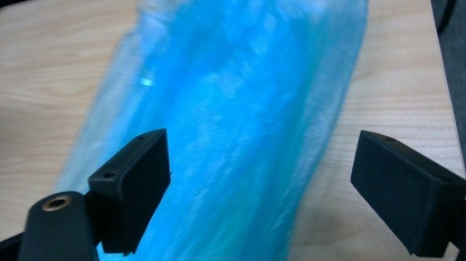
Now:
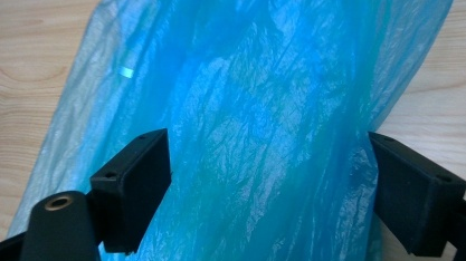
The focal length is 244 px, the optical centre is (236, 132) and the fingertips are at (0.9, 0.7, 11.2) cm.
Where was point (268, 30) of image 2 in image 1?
[248, 54]
